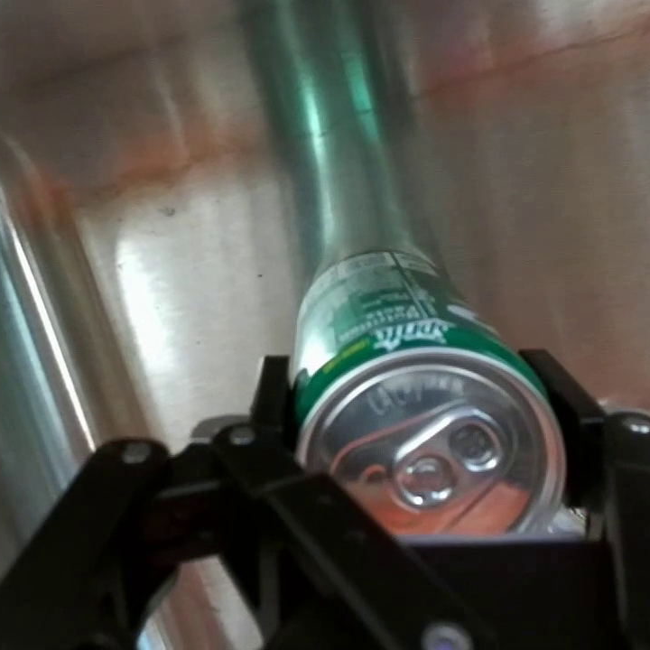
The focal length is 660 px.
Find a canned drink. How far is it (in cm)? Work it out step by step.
Pixel: (431, 431)
Edges: (295, 398), (543, 388)
Size in pixels = sqrt((543 - 295)**2 + (398 - 388)**2) = 248 px
True size ~ 4.9 cm
Depth = focal length * true size / size in pixels = 660 * 4.9 / 248 = 13.0 cm
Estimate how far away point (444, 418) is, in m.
0.130
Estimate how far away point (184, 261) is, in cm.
23.8
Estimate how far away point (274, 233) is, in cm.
23.5
